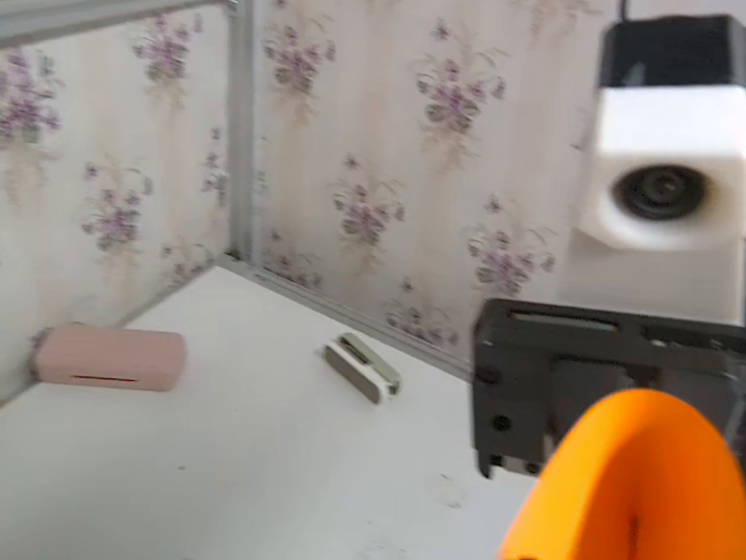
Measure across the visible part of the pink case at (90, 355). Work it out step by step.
True size ≈ 17.1 cm
Endpoints: (35, 352), (184, 362)
Size in pixels = √((184 − 35)² + (362 − 352)²) = 149 px
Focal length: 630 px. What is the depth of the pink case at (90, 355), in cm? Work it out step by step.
Distance from the camera = focal length × true size / size in pixels = 630 × 17.1 / 149 = 72.3 cm
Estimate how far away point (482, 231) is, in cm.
82.5
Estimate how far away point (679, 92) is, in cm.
16.0
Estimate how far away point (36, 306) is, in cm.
74.1
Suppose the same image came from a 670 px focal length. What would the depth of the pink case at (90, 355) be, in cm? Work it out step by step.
Distance from the camera = focal length × true size / size in pixels = 670 × 17.1 / 149 = 76.9 cm
